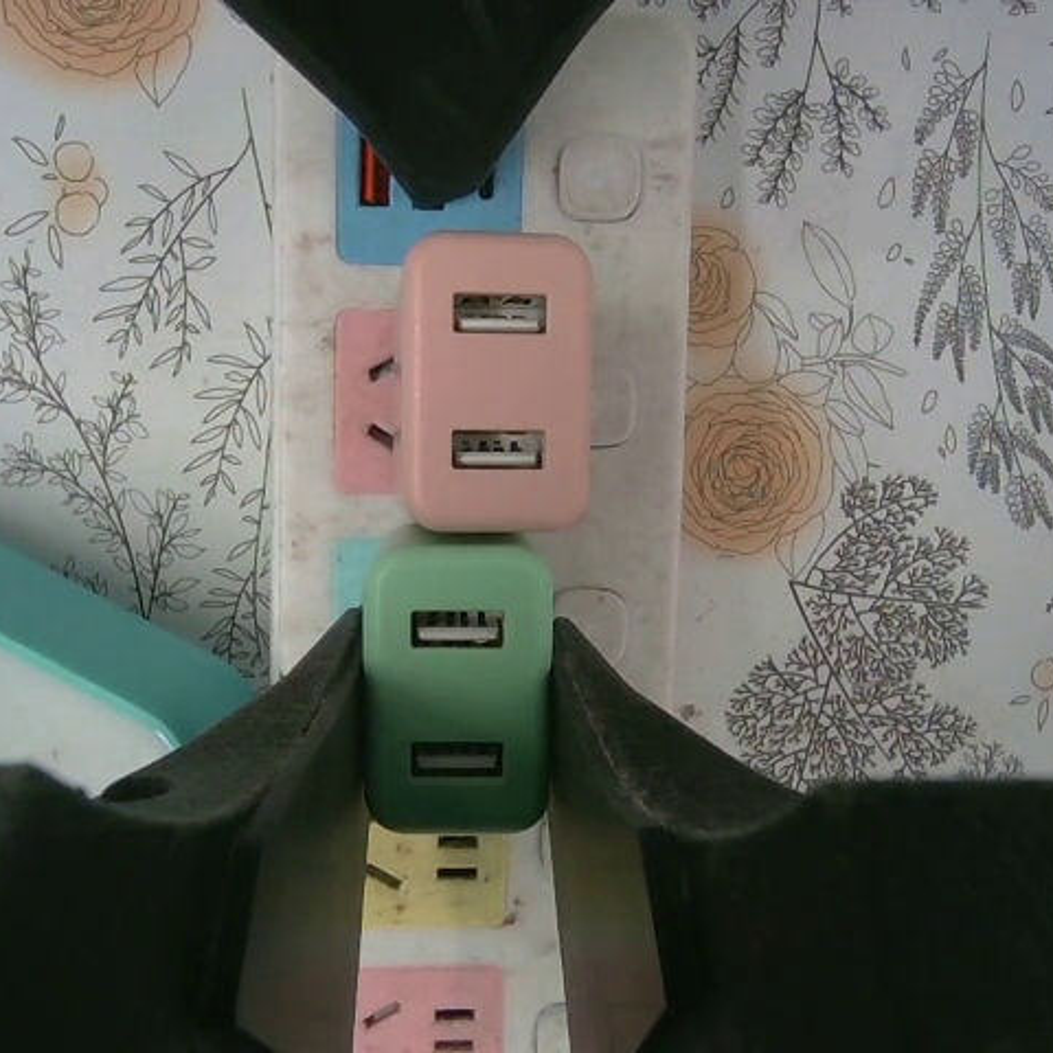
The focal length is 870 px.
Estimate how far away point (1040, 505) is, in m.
0.20
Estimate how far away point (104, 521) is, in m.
0.19
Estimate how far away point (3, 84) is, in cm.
17.8
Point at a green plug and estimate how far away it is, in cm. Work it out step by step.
Pixel: (457, 692)
Endpoints: (457, 542), (457, 830)
Span in the image = 830 - 542 = 288 px
Physical span ≈ 3.9 cm
Depth = focal length * physical span / span in the image = 870 * 3.9 / 288 = 11.8 cm
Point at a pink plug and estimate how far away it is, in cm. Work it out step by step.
Pixel: (496, 385)
Endpoints: (491, 532), (497, 236)
Span in the image = sqrt((497 - 491)^2 + (532 - 236)^2) = 296 px
Physical span ≈ 3.9 cm
Depth = focal length * physical span / span in the image = 870 * 3.9 / 296 = 11.5 cm
